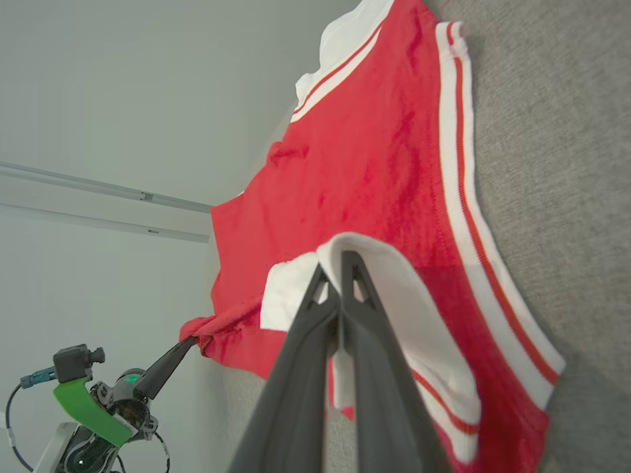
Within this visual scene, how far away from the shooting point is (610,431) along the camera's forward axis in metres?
0.083

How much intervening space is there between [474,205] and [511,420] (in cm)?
7.8

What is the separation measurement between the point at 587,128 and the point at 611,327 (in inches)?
2.39

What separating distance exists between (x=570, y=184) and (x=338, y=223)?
131 millimetres

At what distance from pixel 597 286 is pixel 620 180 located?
31 mm

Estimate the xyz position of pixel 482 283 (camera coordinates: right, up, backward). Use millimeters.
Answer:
(64, -18, -121)

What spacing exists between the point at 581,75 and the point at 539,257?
0.200 feet

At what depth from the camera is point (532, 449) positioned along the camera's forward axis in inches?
3.87

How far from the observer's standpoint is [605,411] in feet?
0.278

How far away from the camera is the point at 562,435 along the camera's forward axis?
93mm

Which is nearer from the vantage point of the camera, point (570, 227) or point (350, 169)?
point (570, 227)

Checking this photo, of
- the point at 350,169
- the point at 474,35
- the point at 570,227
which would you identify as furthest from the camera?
the point at 350,169

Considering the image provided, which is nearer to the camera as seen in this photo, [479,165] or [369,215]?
[479,165]

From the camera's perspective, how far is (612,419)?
8.3 centimetres

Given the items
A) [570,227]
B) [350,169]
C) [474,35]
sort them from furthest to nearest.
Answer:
[350,169] > [474,35] > [570,227]

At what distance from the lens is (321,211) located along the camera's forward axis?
23.4cm

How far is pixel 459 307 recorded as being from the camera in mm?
127

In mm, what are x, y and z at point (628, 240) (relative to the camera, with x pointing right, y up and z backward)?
(87, -1, -84)

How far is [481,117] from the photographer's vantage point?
13.0 centimetres

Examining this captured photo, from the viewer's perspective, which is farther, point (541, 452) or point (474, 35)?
point (474, 35)

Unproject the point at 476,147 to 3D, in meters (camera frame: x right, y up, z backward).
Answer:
(0.067, 0.037, -0.130)

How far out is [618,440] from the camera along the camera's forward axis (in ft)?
0.267
